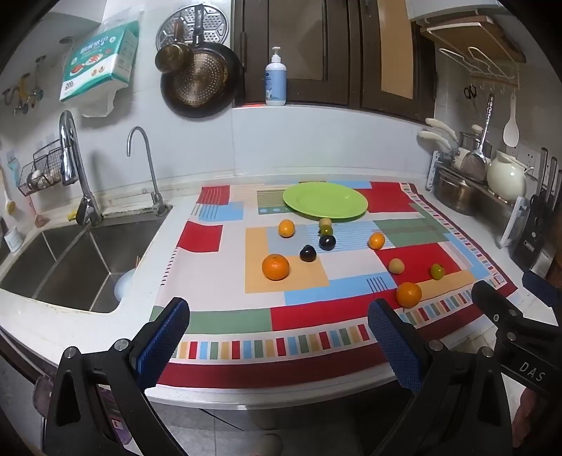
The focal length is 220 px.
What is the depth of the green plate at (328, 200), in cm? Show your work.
Real size ≈ 21.9 cm
Opposite edges: (282, 195), (367, 204)
Size in pixels = √((367 - 282)² + (204 - 195)²) = 85 px
Depth = focal length · real size / size in pixels = 220 · 21.9 / 85 = 56.7 cm
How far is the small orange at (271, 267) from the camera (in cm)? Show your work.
Real size ≈ 4.1 cm
Opposite edges: (261, 267), (289, 267)
Size in pixels = 289 - 261 = 28 px
Depth = focal length · real size / size in pixels = 220 · 4.1 / 28 = 32.2 cm
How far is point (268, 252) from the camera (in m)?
0.383
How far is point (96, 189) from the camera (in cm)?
56.1
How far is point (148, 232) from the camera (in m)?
0.544
